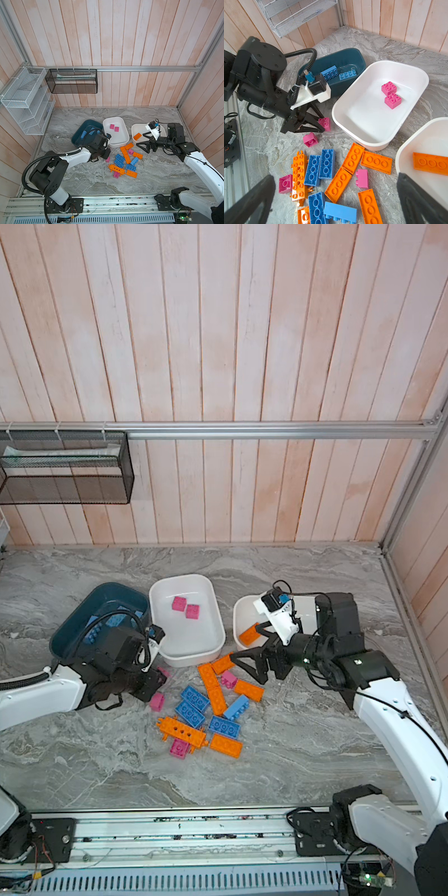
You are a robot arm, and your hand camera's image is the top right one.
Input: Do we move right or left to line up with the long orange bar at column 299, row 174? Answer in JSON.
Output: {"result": "left"}
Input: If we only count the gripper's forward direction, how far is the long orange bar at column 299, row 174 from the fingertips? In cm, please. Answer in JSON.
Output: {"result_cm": 15.0}
